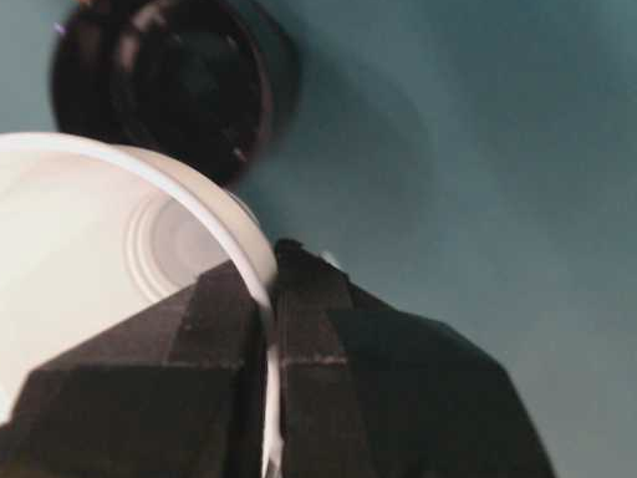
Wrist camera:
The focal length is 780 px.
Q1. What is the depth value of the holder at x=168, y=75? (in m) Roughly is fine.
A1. 0.28 metres

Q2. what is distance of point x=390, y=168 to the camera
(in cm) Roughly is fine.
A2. 30 centimetres

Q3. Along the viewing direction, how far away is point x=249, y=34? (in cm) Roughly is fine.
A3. 23 centimetres

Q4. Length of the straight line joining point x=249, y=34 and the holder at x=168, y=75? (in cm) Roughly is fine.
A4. 6 centimetres

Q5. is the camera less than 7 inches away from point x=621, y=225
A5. No

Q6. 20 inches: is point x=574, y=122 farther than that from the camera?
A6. No

